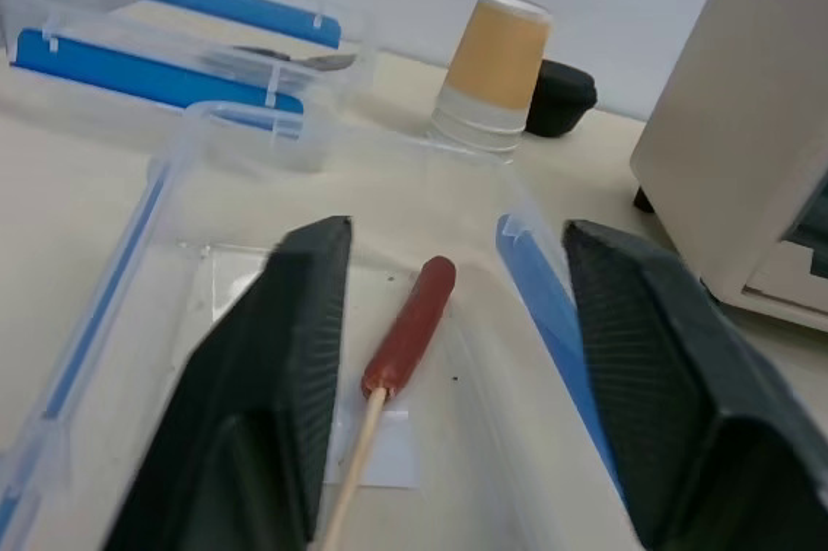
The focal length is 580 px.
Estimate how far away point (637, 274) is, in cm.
7.3
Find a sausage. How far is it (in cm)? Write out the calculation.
Position in the image: (405, 343)
Endpoints: (395, 321), (429, 340)
Size in pixels = √((429 − 395)² + (340 − 321)²) = 39 px
Actual size ≈ 1.5 cm
Distance = focal length × actual size / size in pixels = 580 × 1.5 / 39 = 22.3 cm
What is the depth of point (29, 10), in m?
0.301
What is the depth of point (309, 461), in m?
0.069
